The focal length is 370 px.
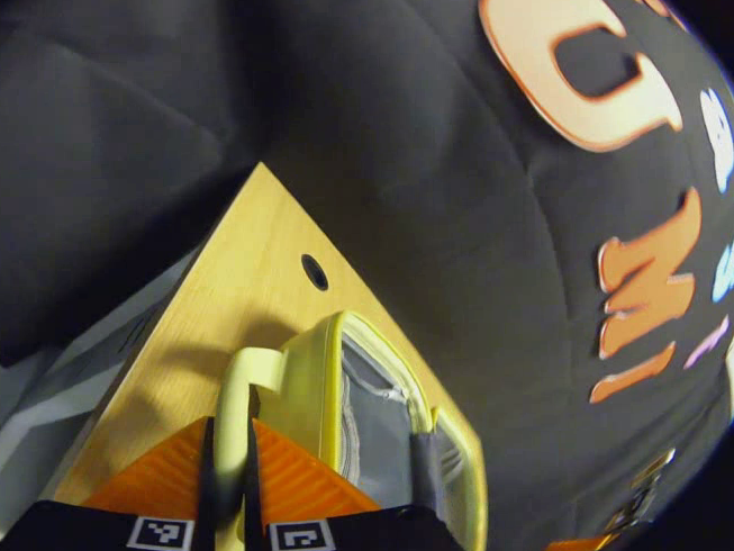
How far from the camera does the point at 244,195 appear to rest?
37.3cm

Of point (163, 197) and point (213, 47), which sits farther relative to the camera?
point (163, 197)

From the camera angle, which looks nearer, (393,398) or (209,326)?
(209,326)

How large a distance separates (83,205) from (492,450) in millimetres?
1299

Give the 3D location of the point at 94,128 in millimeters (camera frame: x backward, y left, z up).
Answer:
(-311, 314, 212)

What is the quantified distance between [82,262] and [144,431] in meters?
0.475

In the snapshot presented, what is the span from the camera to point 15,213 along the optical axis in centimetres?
31.3

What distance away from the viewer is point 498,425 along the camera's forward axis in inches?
36.05

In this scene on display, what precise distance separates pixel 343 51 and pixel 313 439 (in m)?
0.437

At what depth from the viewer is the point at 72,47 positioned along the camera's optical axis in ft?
0.728

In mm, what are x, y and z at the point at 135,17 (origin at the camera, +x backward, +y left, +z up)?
(-243, 220, 341)

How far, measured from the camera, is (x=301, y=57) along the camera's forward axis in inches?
14.19

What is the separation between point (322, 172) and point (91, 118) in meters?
0.320

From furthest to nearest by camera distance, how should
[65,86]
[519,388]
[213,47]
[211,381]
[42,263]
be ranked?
[519,388] → [42,263] → [213,47] → [65,86] → [211,381]

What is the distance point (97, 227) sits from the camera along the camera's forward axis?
412mm

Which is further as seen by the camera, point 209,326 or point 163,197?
point 163,197

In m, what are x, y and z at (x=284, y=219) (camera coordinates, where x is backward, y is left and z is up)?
(-0.438, 0.101, 0.080)

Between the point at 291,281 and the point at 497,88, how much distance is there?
14.82 inches

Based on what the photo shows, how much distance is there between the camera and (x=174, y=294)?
0.203m

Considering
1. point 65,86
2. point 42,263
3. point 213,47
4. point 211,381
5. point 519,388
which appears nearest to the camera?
point 211,381

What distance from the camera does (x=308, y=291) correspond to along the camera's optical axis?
1.283ft

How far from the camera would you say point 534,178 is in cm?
46.5

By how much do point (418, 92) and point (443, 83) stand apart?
0.119 feet
